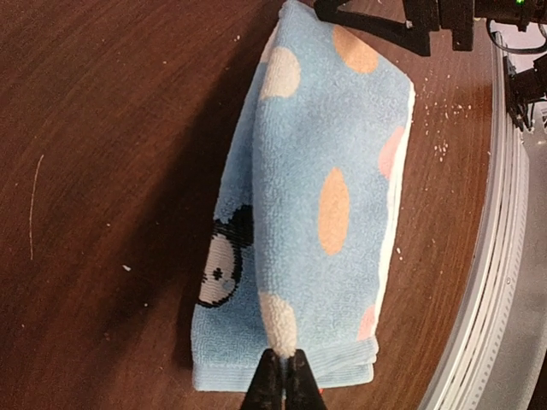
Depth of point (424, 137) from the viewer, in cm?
approximately 24.7 cm
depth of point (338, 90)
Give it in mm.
approximately 177 mm
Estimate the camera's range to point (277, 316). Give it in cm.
approximately 9.8 cm
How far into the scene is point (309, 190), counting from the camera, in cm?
approximately 15.0 cm
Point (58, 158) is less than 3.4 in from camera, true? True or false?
false
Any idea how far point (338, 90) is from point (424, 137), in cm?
approximately 12.2 cm
